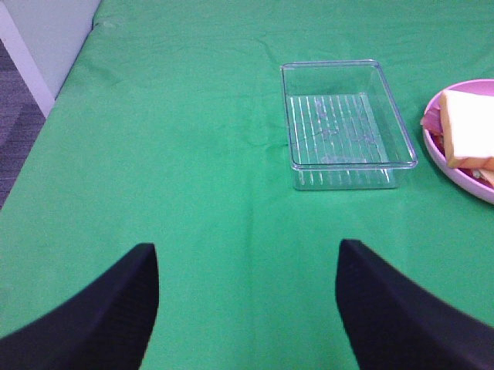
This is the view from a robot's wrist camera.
gap fingertips the bread @ (467, 113) - 42.3 centimetres
